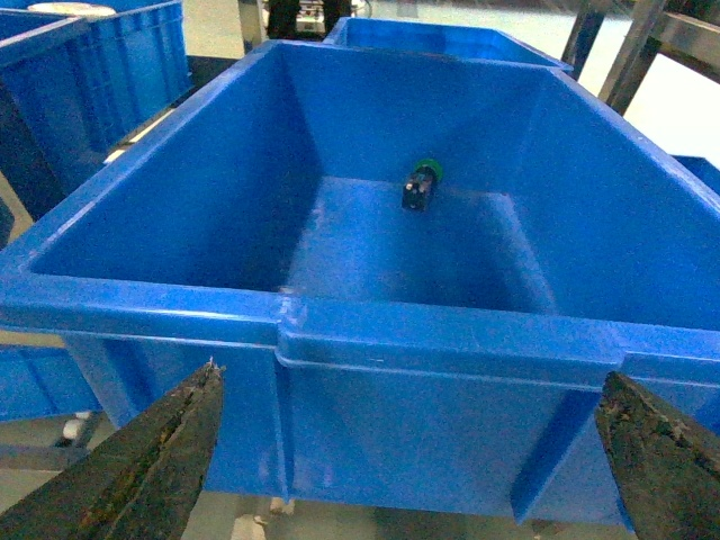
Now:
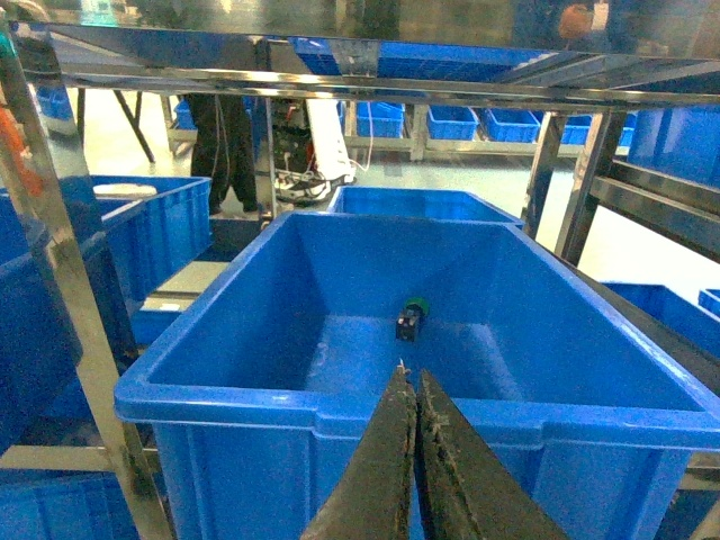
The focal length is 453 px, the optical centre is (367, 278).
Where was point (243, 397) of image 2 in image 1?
[169, 299]
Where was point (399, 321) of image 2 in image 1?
[408, 186]
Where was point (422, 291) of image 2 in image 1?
[436, 152]
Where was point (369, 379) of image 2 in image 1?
[369, 254]
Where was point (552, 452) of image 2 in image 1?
hidden
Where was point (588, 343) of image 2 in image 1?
[655, 227]
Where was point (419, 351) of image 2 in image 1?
[427, 224]
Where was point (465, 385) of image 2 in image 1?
[479, 265]
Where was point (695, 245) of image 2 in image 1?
out of view
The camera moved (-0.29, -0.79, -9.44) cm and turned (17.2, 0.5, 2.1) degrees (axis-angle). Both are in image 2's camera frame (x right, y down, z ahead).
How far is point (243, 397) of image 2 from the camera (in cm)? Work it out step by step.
Same point in image 1: (169, 299)
Lens distortion: small
With the camera's turn undone = (169, 299) rotated by (-17.2, -0.5, -2.1) degrees = (155, 450)
Parallax in x = 155 − 243 = -88 px
Pixels from centre = 155 − 367 = -212 px
Depth = (focal length × move right − pixels from centre × move ahead) ÷ parallax = (453 × (-0.29) − (-212) × (-9.44)) ÷ (-88) = (-131.37 − 2001.28) ÷ (-88) = -2132.65 ÷ (-88) = 24.2 cm
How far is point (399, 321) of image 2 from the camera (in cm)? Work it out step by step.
Same point in image 1: (408, 186)
Lens distortion: small
With the camera's turn undone = (408, 186) rotated by (-17.2, -0.5, -2.1) degrees = (403, 322)
Parallax in x = 403 − 399 = 4 px, too small to triangulate
Depth ≈ 66.4 cm
